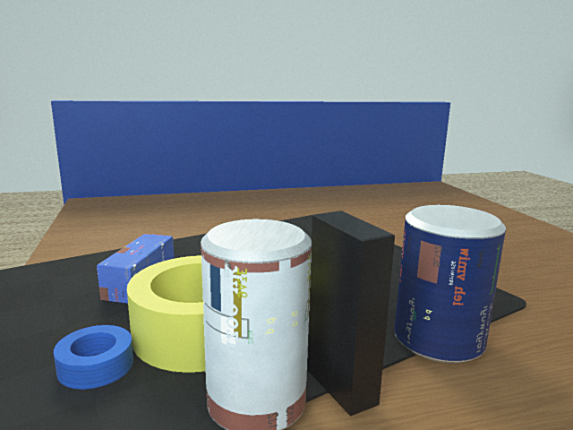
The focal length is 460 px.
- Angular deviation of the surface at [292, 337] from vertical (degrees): 0°
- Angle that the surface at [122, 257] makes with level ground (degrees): 0°
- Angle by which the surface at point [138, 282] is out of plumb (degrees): 90°
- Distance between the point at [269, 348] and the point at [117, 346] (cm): 14.0 centimeters
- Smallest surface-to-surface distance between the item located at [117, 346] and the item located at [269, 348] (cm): 7.0 centimeters
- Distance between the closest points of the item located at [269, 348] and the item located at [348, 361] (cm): 1.6 centimeters
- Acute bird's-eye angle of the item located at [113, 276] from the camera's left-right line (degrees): 78°
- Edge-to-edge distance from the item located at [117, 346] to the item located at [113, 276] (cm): 7.0 centimeters
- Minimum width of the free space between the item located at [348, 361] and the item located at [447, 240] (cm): 6.0 centimeters
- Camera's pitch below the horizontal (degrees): 17°
